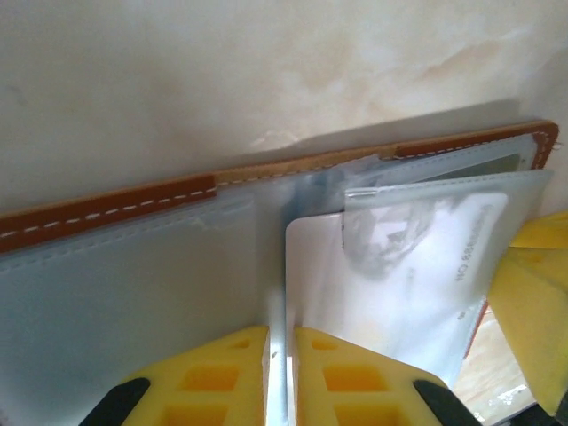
Is the white credit card at (390,266) on the left or right of the gripper as seen in the photo?
Answer: Horizontally, the white credit card at (390,266) is offset from the gripper to the right.
wrist cam says up or down from the gripper's centerline for the card holder at (115,206)?
Answer: The gripper, to aim squarely at the card holder at (115,206), must move in the image up.
Would a move to the left bring the gripper in line with the card holder at (115,206)? True or false?
Answer: true
Am I supposed to move up or down in my camera frame to point at the white credit card at (390,266)?
Answer: In the wrist camera image, pointing straight at the white credit card at (390,266) requires the gripper to move up.
